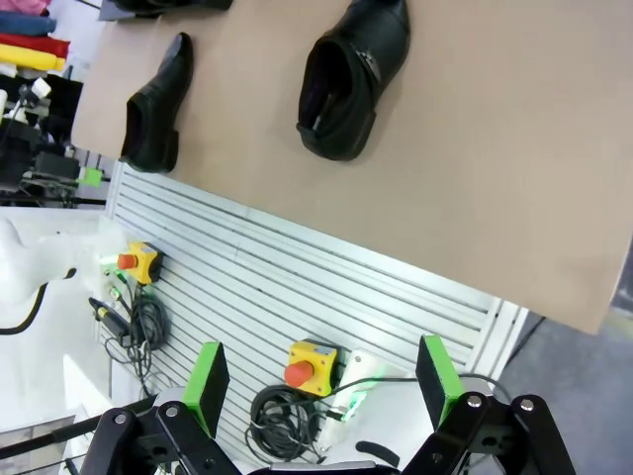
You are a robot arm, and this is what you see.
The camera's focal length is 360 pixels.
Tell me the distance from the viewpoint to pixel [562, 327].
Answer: Approx. 101.9 cm.
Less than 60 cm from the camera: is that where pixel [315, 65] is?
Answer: Yes.
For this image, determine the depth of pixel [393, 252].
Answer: Approx. 43.2 cm.
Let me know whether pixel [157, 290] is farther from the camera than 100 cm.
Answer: No.
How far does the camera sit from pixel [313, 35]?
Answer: Approx. 46.8 cm.
